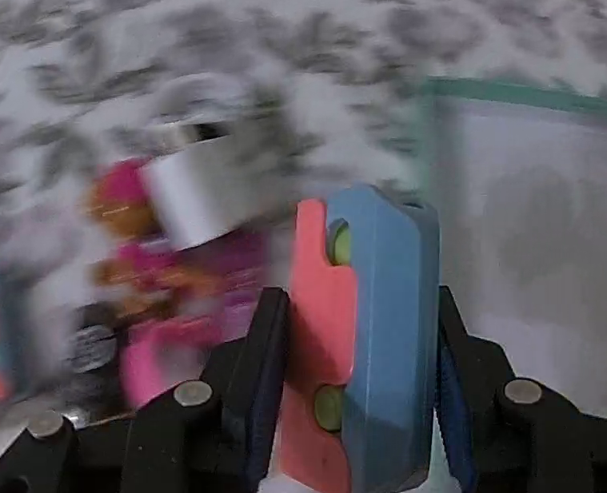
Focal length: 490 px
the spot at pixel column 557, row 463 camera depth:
2.5 inches
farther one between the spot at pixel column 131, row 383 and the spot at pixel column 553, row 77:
the spot at pixel column 553, row 77
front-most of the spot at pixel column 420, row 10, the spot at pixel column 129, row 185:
the spot at pixel column 129, row 185
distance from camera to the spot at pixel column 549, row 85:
11.7 inches
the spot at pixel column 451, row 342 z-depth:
3.8 inches
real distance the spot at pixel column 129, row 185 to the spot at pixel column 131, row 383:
3.6 inches
